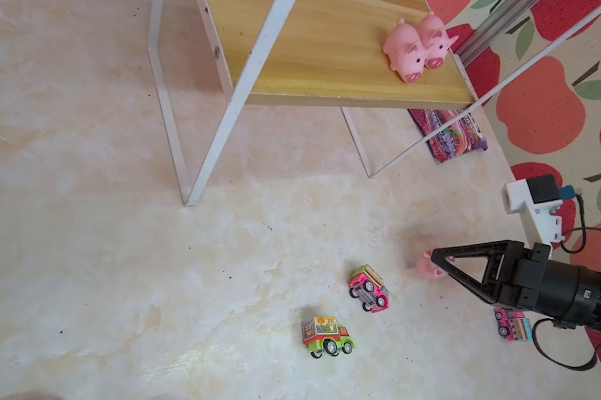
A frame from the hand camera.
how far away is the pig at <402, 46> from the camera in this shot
29.2cm
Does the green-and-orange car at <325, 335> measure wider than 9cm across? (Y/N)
N
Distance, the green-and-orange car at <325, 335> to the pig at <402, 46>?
26.8cm
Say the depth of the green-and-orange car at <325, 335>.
33.9cm
